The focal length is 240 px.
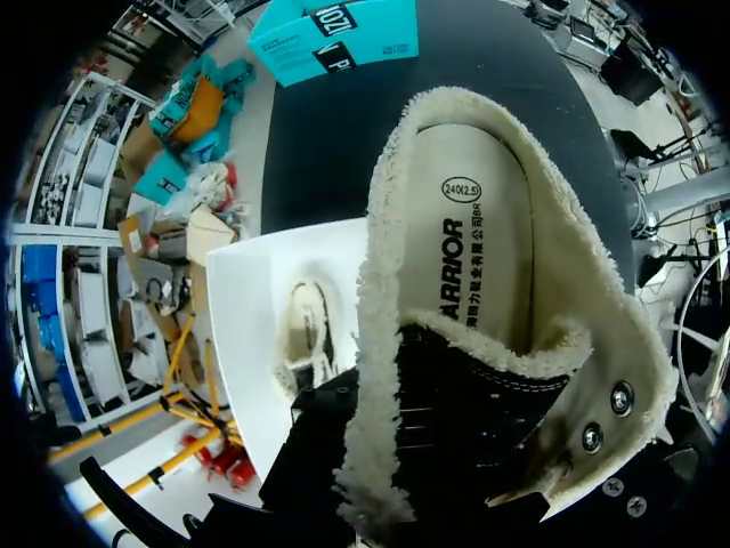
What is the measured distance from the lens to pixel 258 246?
25.2 centimetres

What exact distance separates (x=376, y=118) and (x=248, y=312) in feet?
1.199

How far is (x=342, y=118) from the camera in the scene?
339 millimetres

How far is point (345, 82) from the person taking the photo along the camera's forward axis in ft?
1.101

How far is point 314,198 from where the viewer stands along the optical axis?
350 mm

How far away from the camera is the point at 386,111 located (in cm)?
32.9

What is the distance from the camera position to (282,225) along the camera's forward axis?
359 millimetres

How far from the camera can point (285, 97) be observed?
1.154ft

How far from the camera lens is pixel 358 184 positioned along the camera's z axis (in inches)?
13.36

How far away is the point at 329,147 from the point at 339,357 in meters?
0.329

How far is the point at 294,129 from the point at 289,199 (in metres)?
0.138

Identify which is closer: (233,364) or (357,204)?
(233,364)

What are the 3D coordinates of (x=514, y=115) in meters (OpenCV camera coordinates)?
(0.250, -0.291, 0.294)

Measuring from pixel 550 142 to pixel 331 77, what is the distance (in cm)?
42.6

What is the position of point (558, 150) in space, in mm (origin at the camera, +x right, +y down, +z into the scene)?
(330, -233, 285)

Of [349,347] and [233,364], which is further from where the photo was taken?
[349,347]

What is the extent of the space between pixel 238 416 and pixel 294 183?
360mm

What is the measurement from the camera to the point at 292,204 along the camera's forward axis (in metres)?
0.355

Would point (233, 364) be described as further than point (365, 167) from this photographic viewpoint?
No

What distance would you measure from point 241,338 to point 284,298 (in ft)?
0.302

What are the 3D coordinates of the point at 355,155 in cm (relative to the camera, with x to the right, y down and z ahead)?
(-2.7, -19.5, 33.9)
